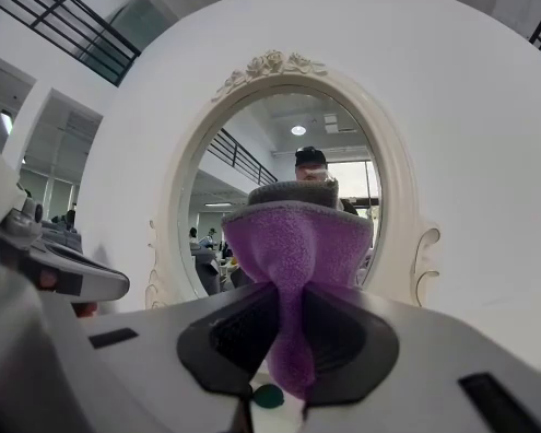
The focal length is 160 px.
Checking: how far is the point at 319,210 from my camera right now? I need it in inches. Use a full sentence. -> The camera's distance to the point at 319,210 comes out to 4.1 in.
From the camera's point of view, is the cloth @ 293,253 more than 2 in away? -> yes
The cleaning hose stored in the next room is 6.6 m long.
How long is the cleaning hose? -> The cleaning hose is 6.6 m long.
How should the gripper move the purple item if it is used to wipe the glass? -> Keep a firm grip on it and wipe with light, even pressure so the hard jaws don't hit the glass.
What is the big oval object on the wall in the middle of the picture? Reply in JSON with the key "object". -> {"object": "mirror"}
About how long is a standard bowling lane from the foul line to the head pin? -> About 18.3 m (60 feet)
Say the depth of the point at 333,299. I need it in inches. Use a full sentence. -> From the viewpoint of this photo, the point at 333,299 is 3.2 in away.
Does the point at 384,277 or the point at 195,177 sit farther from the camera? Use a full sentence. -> Seen from the camera, of the point at 384,277 and the point at 195,177 the further one is the point at 195,177.
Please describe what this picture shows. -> A gripper holds a fuzzy purple cloth in front of an ornate white-framed mirror, which reflects a person in a dark cap and an office-like room.
